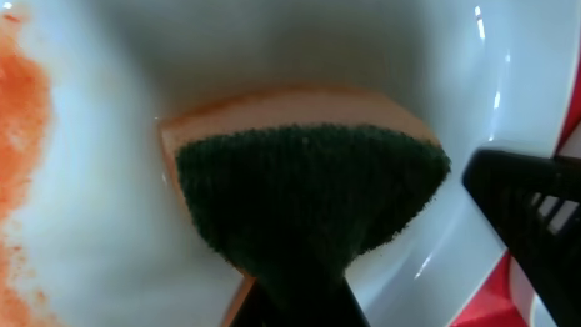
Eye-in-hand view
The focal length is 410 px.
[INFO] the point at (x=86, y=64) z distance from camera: 7.4 cm
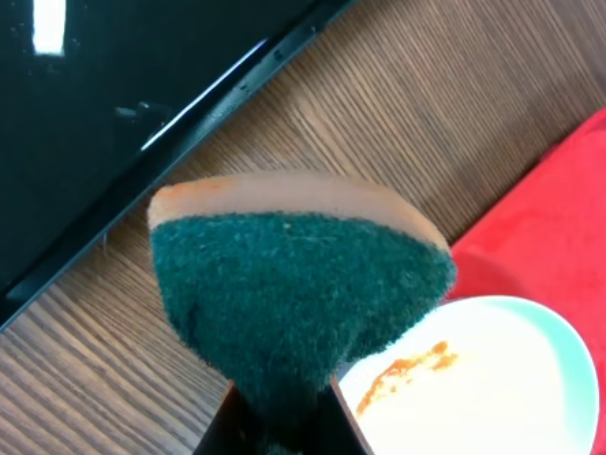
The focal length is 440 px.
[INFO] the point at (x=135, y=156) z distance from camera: 17.4 cm
